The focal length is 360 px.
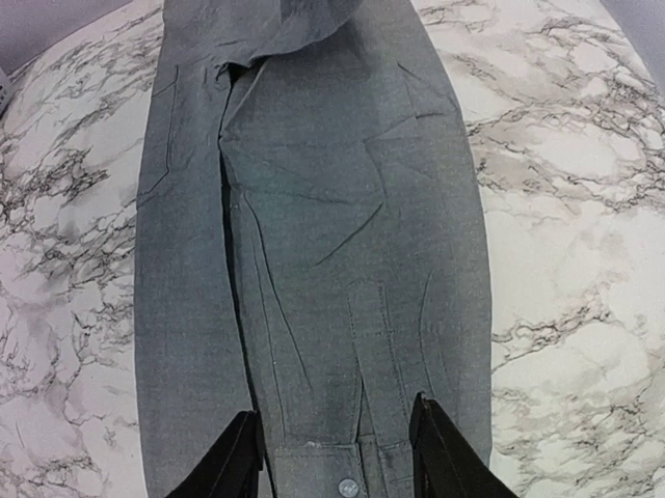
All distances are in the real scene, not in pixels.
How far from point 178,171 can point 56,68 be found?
37.1 cm

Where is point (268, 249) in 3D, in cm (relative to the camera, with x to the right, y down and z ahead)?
(-3.7, 0.2, 23.6)

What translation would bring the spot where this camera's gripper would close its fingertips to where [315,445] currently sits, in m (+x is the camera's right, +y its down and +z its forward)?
(-0.006, 0.069, 0.100)

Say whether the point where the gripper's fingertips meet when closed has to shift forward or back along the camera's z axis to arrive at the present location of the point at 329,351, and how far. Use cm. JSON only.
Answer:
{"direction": "forward", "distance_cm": 11.9}

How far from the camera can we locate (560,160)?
0.741 ft

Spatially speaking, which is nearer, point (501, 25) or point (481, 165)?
point (481, 165)

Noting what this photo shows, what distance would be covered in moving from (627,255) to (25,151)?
648mm

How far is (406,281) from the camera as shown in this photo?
218 millimetres

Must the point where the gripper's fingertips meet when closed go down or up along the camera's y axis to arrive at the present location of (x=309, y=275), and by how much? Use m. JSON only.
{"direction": "up", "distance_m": 0.033}

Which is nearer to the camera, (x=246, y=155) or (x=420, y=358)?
(x=420, y=358)

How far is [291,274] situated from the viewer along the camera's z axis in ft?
0.753

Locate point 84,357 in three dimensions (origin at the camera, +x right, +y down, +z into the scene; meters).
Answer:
(-0.206, 0.096, 0.251)

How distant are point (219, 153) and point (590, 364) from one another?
30.8cm

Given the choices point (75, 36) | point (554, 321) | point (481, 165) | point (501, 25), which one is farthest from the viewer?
point (75, 36)

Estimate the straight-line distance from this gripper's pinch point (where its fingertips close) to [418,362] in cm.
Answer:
12.0

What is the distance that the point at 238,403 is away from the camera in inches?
8.38

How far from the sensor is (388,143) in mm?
242

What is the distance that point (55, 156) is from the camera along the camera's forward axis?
12.88 inches

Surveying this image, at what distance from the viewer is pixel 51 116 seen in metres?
0.353

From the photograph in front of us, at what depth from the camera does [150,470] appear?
20.6cm

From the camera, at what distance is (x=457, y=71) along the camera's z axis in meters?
0.261

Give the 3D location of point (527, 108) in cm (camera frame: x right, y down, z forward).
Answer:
(16.4, -11.1, 24.2)

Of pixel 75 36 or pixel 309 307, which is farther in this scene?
pixel 75 36

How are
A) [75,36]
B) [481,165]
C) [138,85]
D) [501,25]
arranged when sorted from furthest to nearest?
1. [75,36]
2. [138,85]
3. [501,25]
4. [481,165]

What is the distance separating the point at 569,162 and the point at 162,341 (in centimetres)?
33.2

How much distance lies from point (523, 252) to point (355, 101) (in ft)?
0.536

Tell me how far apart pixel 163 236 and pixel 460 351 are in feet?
0.743
